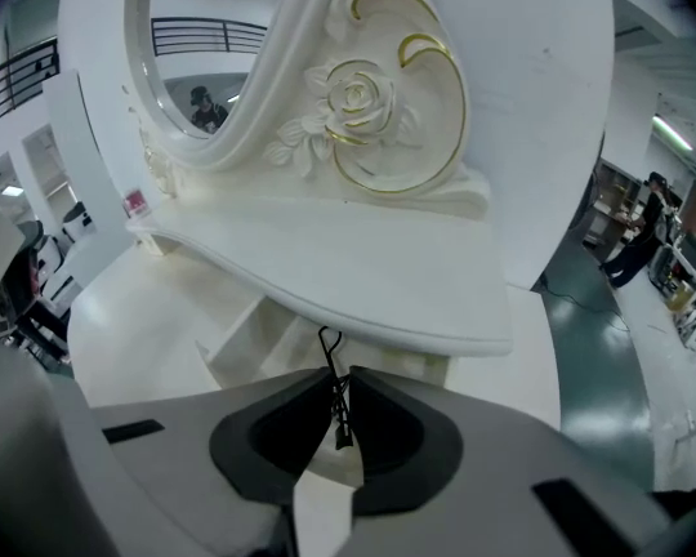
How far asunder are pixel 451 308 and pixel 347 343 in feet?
0.324

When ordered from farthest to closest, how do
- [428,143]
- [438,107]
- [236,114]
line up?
[236,114] → [428,143] → [438,107]

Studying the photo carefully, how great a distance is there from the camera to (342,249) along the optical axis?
143mm

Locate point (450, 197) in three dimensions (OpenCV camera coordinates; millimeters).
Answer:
(91, -71, 153)

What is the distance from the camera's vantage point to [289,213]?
20.0cm

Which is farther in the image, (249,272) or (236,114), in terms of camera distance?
(236,114)

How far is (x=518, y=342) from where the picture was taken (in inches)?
6.93

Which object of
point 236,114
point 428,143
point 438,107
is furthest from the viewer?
point 236,114

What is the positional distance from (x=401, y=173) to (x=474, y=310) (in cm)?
12.7

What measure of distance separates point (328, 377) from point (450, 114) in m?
0.193

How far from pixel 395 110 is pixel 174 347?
0.355m

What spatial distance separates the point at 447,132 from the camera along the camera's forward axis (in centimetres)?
11.7

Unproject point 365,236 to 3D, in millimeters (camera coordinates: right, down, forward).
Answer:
(14, -34, 153)

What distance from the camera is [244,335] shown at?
12.8cm

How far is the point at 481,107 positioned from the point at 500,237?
0.138m

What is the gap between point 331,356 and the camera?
0.539 feet

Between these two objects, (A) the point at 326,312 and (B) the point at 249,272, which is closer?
(A) the point at 326,312

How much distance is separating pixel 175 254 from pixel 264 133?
0.344m

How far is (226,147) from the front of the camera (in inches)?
7.85

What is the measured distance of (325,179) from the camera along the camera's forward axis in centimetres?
19.5

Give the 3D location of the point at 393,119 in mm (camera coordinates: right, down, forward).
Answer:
(36, -123, 122)

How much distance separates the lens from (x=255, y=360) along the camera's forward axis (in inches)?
5.62

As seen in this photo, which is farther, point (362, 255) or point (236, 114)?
point (236, 114)
